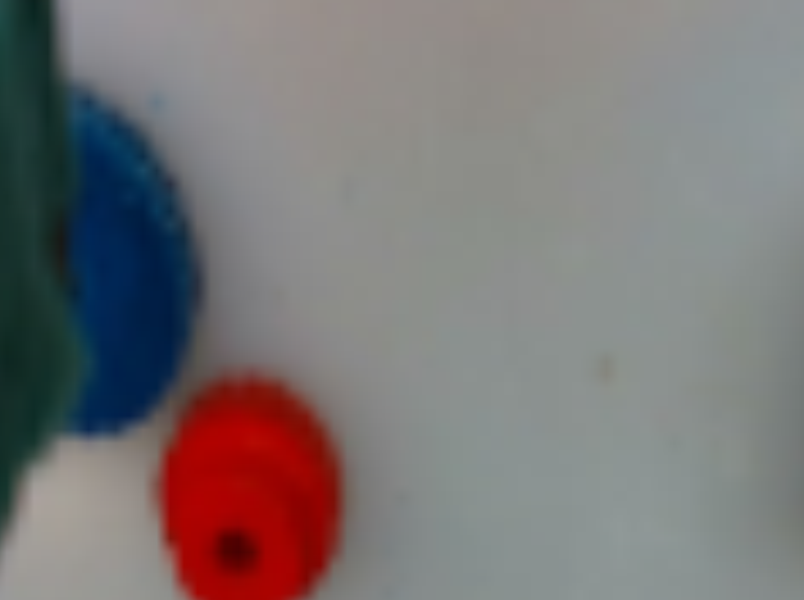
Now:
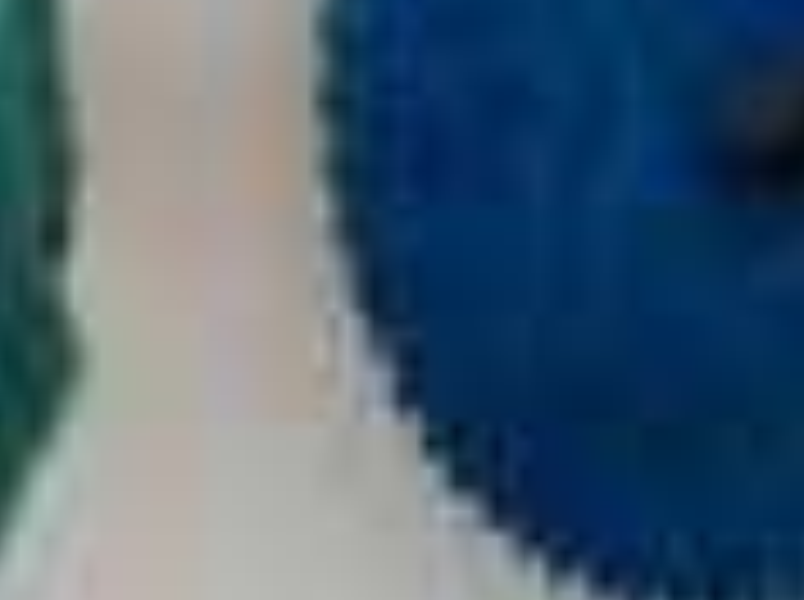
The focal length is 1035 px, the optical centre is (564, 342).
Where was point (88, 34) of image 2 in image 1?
out of view
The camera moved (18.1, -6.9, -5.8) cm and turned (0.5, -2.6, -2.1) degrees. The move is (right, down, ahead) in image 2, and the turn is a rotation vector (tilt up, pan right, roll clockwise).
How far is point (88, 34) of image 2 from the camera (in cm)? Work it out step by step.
Match in image 1: out of view, so can't triangulate
Estimated depth ≈ 24.4 cm
